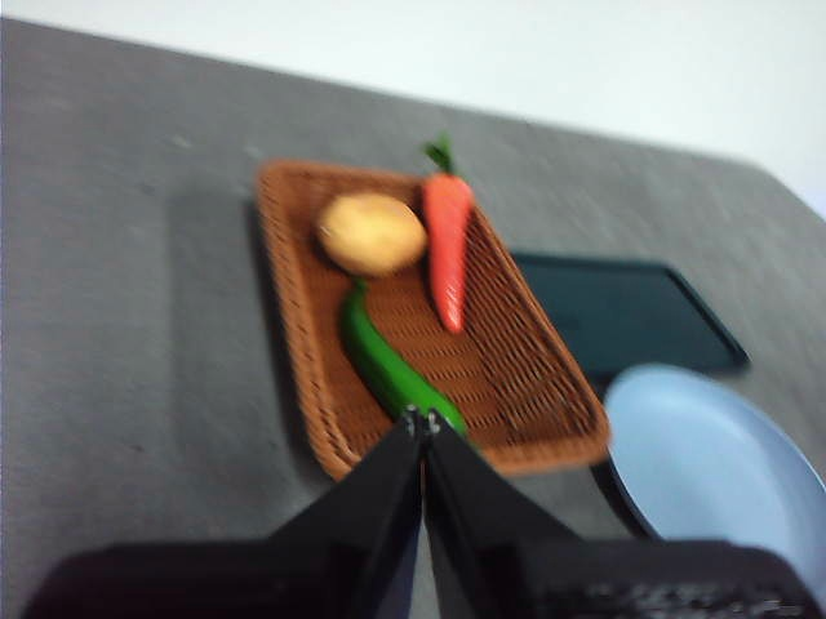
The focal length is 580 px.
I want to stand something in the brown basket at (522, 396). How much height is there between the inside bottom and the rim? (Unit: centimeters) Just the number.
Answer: 5.0
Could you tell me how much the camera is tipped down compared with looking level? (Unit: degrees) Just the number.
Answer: 40
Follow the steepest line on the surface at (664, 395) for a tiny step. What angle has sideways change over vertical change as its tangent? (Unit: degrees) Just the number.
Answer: 47
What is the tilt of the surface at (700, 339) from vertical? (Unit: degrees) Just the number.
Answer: 88
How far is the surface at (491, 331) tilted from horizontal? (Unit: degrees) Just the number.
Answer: 60
